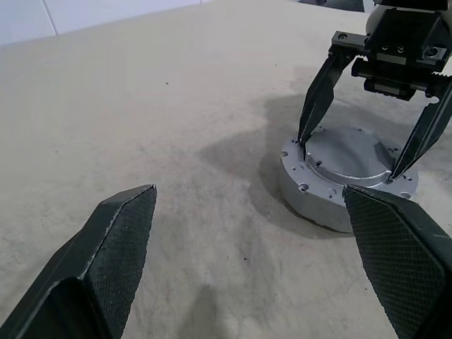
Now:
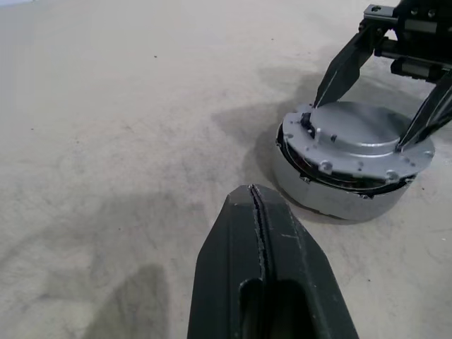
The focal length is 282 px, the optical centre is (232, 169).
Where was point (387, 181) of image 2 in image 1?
moved
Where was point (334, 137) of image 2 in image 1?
moved
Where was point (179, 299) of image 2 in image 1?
[191, 305]
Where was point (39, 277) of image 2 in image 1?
hidden
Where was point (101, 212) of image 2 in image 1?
hidden
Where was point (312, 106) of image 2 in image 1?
moved
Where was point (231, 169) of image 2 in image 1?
[237, 186]
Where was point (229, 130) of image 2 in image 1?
[235, 150]
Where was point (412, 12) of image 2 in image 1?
moved
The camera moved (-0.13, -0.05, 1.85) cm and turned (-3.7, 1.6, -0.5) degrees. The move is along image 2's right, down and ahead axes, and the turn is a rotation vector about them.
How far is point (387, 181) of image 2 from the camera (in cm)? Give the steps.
Match in image 1: it moved, so can't triangulate
Depth ≈ 15.7 cm
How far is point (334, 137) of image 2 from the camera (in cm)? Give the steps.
Match in image 1: it moved, so can't triangulate
Depth ≈ 17.3 cm
